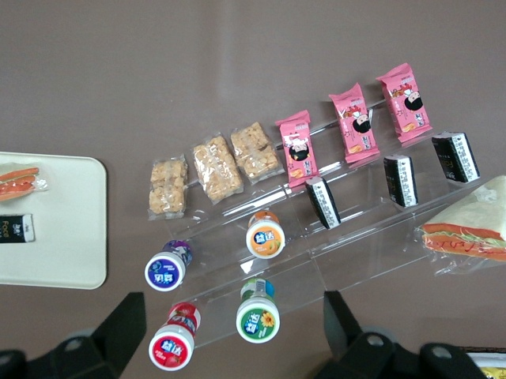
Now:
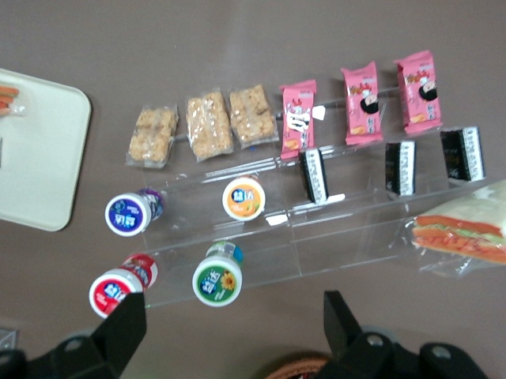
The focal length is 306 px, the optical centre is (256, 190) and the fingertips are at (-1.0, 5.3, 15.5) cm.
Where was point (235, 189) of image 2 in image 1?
[256, 233]
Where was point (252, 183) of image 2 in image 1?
[270, 224]
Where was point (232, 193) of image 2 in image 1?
[254, 236]
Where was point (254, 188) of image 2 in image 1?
[273, 228]
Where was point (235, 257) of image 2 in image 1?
[268, 292]
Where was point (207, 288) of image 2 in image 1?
[250, 329]
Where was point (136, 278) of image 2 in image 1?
[186, 330]
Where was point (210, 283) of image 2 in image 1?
[252, 324]
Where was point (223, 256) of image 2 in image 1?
[258, 297]
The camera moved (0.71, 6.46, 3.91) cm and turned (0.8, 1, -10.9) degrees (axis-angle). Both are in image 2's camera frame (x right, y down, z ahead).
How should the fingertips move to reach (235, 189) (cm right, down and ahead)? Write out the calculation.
In image 1: (256, 233)
Lens distortion: small
Corrected for the turn = (256, 233) rotated by (-0.8, -1, 10.9) degrees = (242, 236)
Shift in y = 236 - 189 = 47 px
Pixels from centre = 236 - 190 = 46 px
Depth = (focal length × move down - pixels from centre × move ahead) / shift = (306 × 6.46 - 46 × 3.91) / 47 = (1976.76 - 179.86) / 47 = 1796.9 / 47 = 38.2 cm
Right of the camera = (x - centre x) × depth / focal length = (235 - 256) × 38.2 / 306 = -2.6 cm
Down from the camera = (y - centre y) × depth / focal length = (189 - 190) × 38.2 / 306 = -0.1 cm
From the fingertips = (right, down, depth) - fingertips = (-2.6, -0.1, 38.2) - (-1.0, 5.3, 15.5) = (-1.6, -5.4, 22.7) cm
Between the fingers? no
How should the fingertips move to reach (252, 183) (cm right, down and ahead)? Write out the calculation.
In image 1: (270, 224)
Lens distortion: small
Corrected for the turn = (270, 224) rotated by (-0.8, -1, 10.9) degrees = (258, 230)
Shift in y = 230 - 183 = 47 px
Pixels from centre = 230 - 190 = 40 px
Depth = (focal length × move down - pixels from centre × move ahead) / shift = (306 × 6.46 - 40 × 3.91) / 47 = (1976.76 - 156.4) / 47 = 1820.36 / 47 = 38.7 cm
Right of the camera = (x - centre x) × depth / focal length = (252 - 256) × 38.7 / 306 = -0.5 cm
Down from the camera = (y - centre y) × depth / focal length = (183 - 190) × 38.7 / 306 = -0.9 cm
From the fingertips = (right, down, depth) - fingertips = (-0.5, -0.9, 38.7) - (-1.0, 5.3, 15.5) = (0.5, -6.2, 23.2) cm
Between the fingers? no
